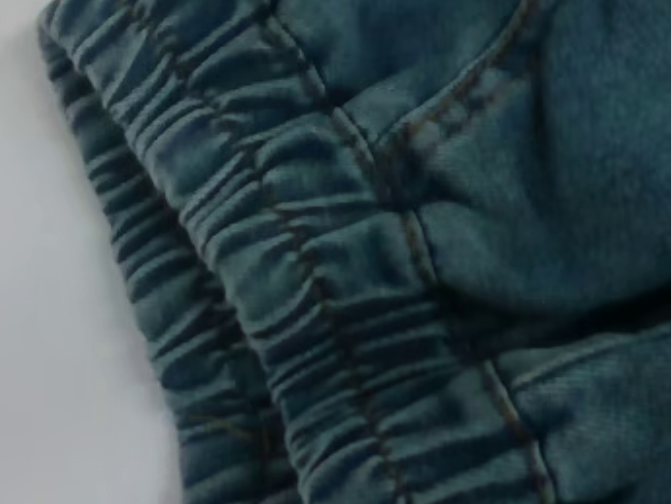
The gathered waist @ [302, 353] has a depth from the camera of 252 mm.
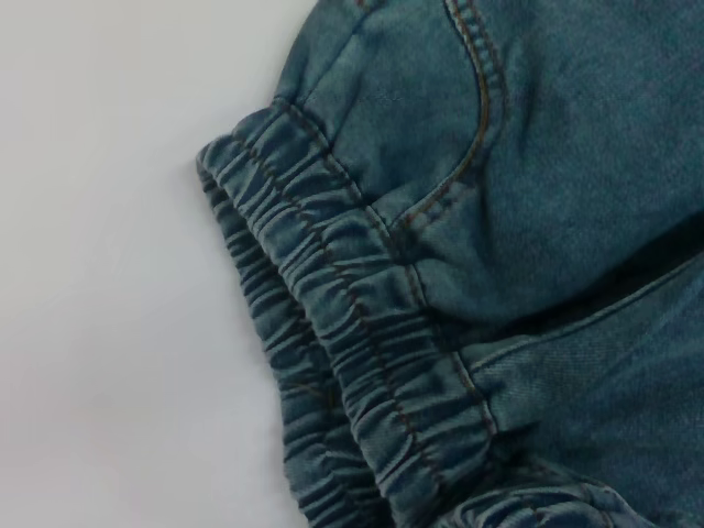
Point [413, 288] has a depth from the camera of 249 mm.
